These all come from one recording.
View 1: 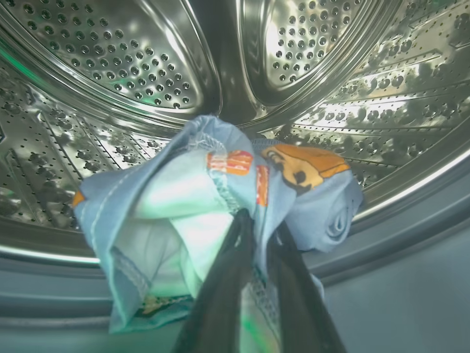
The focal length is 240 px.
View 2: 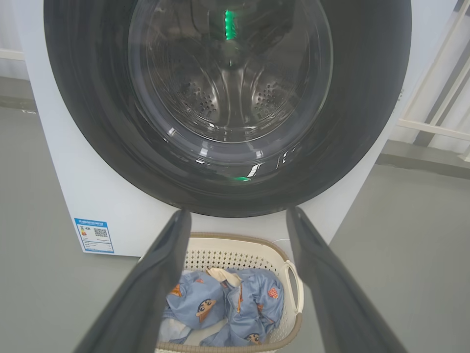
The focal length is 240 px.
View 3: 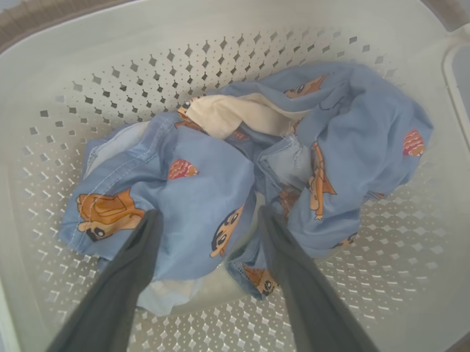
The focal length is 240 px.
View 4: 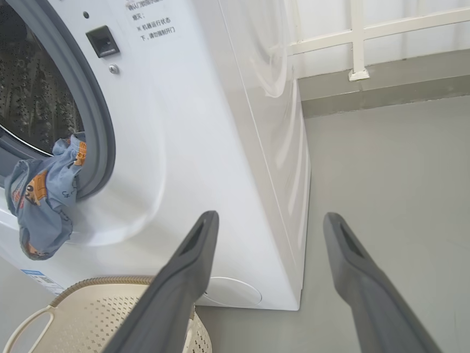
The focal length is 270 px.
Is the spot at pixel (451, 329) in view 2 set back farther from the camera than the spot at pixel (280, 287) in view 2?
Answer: Yes
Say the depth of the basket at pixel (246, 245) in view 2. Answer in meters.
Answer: Its depth is about 0.557 m.
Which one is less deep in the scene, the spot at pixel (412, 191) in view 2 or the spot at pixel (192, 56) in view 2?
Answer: Should be the spot at pixel (192, 56) in view 2.
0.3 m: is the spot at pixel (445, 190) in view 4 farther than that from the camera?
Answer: Yes
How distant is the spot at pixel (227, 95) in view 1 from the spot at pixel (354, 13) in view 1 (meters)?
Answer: Close to 0.192 m.
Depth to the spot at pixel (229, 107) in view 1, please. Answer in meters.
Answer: It's roughly 0.354 m from the lens.
